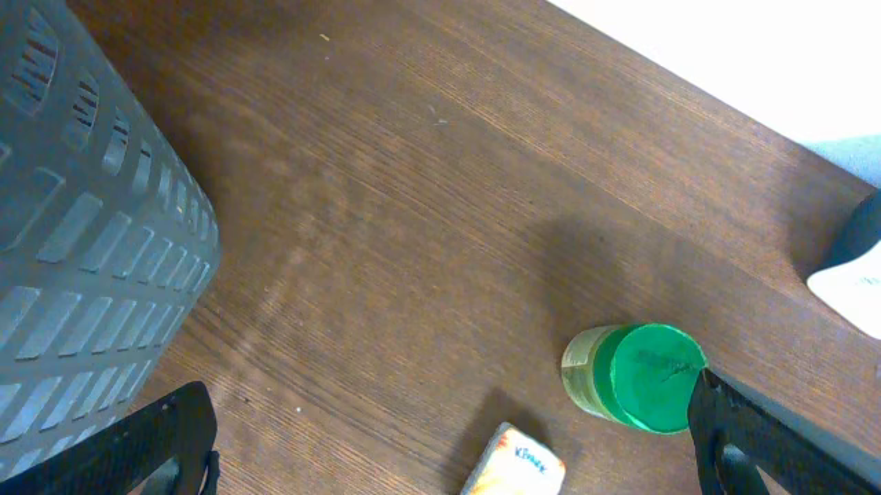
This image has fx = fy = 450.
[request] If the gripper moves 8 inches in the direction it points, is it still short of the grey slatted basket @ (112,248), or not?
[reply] no
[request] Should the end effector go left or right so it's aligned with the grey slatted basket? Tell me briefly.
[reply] Pretty sure it's left.
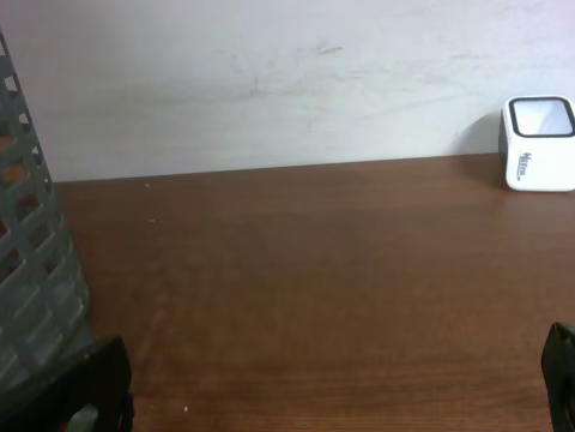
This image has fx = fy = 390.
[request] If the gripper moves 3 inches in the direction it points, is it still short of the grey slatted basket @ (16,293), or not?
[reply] yes
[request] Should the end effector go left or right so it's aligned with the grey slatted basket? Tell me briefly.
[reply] Pretty sure it's left.
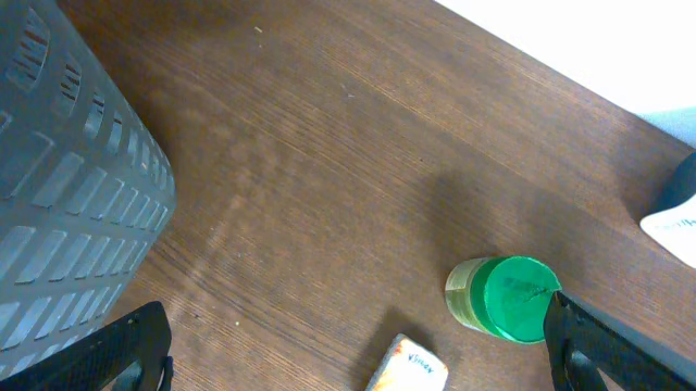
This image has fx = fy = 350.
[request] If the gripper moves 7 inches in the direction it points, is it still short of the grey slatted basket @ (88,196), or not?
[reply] no
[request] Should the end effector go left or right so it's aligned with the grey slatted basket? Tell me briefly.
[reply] Pretty sure it's left.
